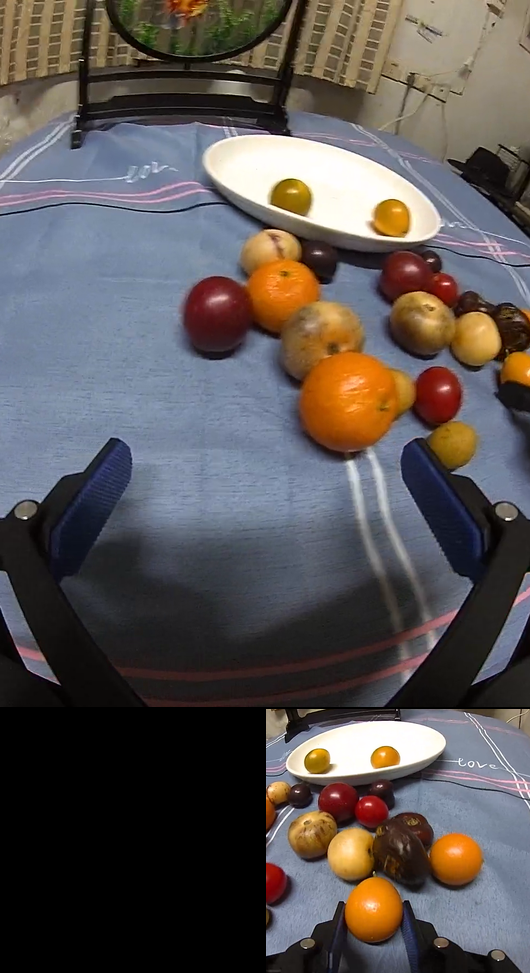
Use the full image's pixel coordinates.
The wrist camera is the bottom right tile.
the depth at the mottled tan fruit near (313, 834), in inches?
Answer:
5.8 inches.
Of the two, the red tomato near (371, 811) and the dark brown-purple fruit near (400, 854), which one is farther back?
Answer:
The red tomato.
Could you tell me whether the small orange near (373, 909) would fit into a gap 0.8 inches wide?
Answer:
No.
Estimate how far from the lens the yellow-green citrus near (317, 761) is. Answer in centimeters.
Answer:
23.7 centimeters.
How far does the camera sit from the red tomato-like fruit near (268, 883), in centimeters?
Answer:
12.9 centimeters.
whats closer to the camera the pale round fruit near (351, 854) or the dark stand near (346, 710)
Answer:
The pale round fruit.
